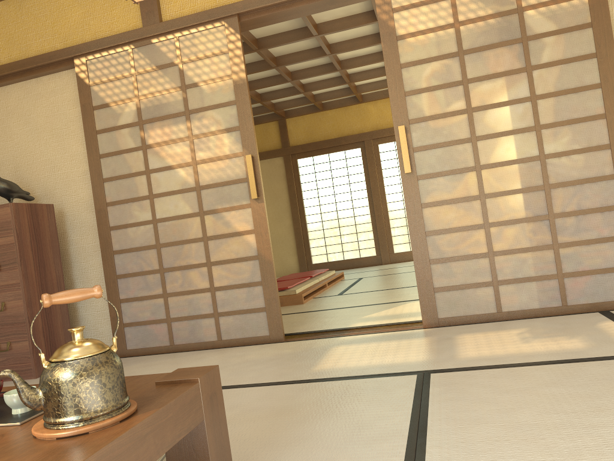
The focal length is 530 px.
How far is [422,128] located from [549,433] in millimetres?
2195

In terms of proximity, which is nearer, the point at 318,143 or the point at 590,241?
the point at 590,241

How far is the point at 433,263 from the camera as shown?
3.38 metres

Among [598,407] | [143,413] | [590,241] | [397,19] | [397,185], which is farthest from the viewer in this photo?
[397,185]

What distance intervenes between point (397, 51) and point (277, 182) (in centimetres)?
661

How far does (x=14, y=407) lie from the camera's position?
131cm

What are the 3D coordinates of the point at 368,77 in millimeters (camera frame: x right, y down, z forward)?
(924, -2304, 7998)

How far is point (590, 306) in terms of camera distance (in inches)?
124

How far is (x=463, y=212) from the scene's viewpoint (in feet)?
10.9

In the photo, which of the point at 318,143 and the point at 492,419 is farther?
the point at 318,143

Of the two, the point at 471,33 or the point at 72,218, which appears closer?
the point at 471,33

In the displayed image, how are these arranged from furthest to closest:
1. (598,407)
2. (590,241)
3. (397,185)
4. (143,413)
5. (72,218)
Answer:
(397,185) > (72,218) > (590,241) > (598,407) > (143,413)

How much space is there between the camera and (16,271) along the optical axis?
11.7ft

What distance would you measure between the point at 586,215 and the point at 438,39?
140cm

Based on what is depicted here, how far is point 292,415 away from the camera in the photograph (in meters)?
2.06

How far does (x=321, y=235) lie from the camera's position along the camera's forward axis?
31.9 ft

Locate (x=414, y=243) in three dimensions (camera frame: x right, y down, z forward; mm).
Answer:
(687, 82, 3395)

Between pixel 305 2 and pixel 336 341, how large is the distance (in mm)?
2248

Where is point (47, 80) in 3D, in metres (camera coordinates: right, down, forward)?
(-2.03, -1.18, 4.16)

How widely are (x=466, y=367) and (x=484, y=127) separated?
62.9 inches

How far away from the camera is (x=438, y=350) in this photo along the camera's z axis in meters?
2.74

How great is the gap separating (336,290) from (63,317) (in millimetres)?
3201

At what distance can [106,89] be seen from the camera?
3923 mm
